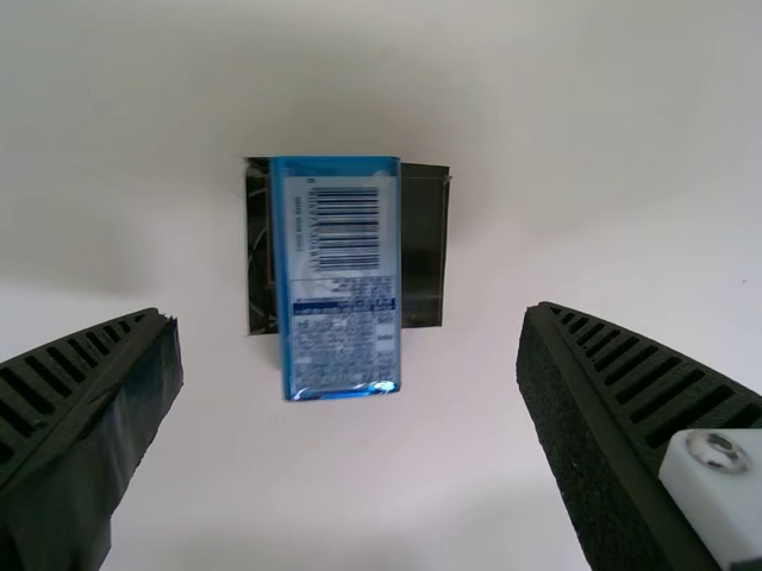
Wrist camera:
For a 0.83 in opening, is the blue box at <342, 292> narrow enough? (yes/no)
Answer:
No
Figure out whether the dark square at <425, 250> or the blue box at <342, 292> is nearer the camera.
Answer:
blue box
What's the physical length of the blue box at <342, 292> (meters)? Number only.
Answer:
0.075
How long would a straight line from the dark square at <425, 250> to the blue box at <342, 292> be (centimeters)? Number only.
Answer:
4.0
